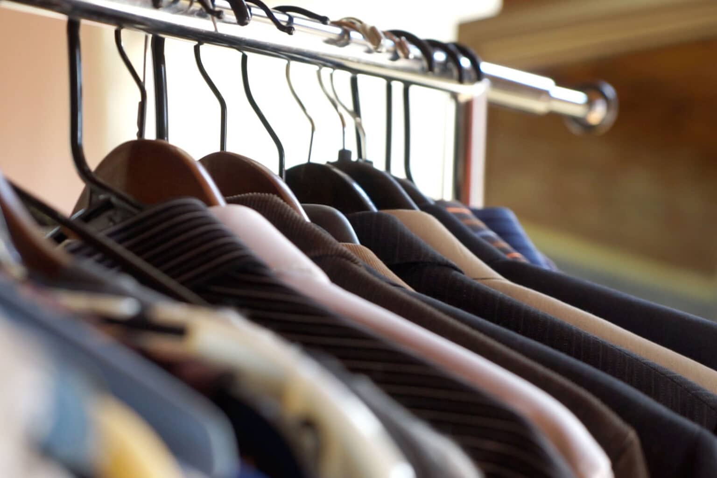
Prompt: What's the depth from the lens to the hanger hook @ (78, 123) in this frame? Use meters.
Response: 0.679 m

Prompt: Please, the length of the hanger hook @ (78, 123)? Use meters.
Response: 0.100 m

